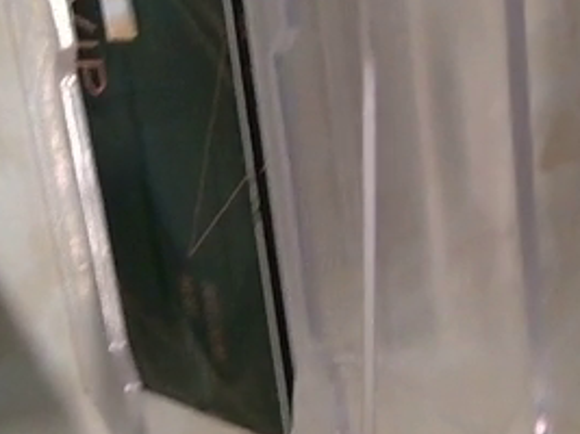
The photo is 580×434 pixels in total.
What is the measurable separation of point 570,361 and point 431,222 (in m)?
0.050

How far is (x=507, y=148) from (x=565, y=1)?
0.112 ft

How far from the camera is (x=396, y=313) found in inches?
7.66

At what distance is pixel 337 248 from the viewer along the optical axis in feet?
0.615

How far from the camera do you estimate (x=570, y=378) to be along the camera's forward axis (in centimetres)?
20.2

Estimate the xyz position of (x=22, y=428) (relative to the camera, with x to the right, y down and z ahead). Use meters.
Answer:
(-0.058, 0.046, 0.196)

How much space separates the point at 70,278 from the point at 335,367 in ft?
0.200

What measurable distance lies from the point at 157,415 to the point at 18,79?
0.261 ft

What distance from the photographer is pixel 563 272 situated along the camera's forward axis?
194 millimetres

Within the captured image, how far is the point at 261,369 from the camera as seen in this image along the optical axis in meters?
0.147

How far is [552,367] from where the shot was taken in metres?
0.201

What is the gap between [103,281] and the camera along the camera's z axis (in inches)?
7.38

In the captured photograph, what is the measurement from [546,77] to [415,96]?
0.029 m

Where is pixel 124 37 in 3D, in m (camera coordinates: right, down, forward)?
(-0.027, -0.030, 0.143)

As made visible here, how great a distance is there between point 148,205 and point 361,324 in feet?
0.201

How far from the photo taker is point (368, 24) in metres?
0.176

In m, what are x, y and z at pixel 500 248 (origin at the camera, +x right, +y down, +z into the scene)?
(0.048, 0.007, 0.192)

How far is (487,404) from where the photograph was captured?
0.664 feet
